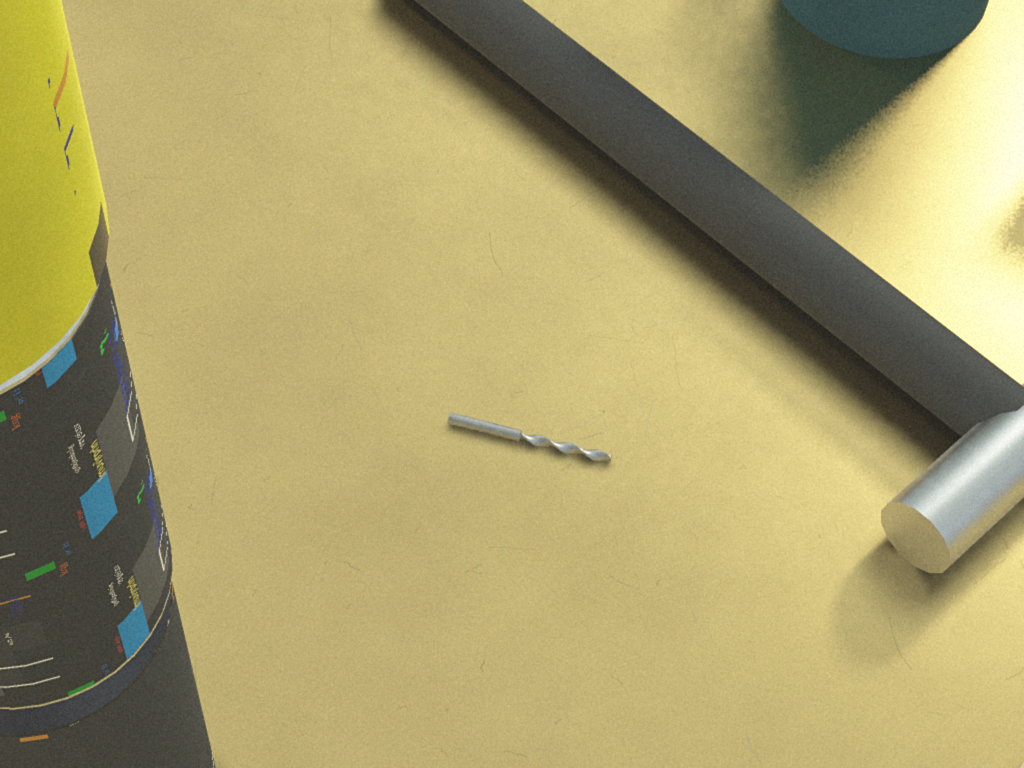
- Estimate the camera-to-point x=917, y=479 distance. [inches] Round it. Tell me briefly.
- Maybe 23in.
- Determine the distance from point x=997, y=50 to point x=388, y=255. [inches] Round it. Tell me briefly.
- Close to 10in.
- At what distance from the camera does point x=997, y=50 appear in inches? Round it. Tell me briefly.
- Maybe 28in.
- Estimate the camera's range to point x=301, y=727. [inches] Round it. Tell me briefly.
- Its depth is about 22in.
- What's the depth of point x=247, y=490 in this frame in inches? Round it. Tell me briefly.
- Somewhere near 23in.
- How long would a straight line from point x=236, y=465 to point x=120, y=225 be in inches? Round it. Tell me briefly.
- It's about 4in.
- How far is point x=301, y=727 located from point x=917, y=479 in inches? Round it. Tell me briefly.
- Just about 8in.
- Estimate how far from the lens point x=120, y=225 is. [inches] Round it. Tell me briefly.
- It's roughly 26in from the lens.
